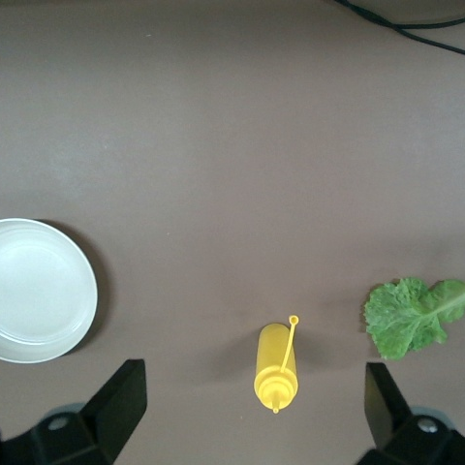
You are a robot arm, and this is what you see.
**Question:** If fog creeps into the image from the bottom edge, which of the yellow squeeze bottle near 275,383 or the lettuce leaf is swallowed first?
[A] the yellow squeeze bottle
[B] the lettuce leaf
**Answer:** [A] the yellow squeeze bottle

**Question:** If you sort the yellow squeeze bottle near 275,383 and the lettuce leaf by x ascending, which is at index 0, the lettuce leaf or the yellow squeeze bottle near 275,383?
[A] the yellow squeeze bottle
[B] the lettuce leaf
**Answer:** [A] the yellow squeeze bottle

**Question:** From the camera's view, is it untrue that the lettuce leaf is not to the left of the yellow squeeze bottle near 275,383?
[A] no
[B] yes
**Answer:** [A] no

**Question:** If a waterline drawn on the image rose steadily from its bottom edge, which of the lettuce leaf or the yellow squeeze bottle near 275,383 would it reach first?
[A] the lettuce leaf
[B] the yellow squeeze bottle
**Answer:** [B] the yellow squeeze bottle

